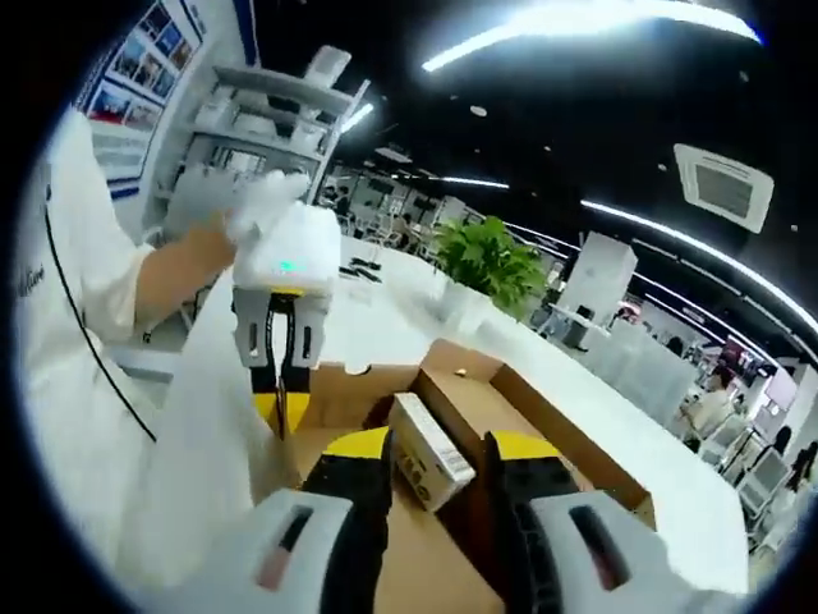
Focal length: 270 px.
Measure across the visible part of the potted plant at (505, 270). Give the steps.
Actual size ≈ 26.2 cm
Opposite edges: (448, 280), (540, 265)
Size in the image = √((540 − 448)² + (280 − 265)²) = 93 px
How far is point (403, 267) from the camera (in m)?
1.361
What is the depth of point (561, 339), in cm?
409.2
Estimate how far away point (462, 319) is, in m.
0.772
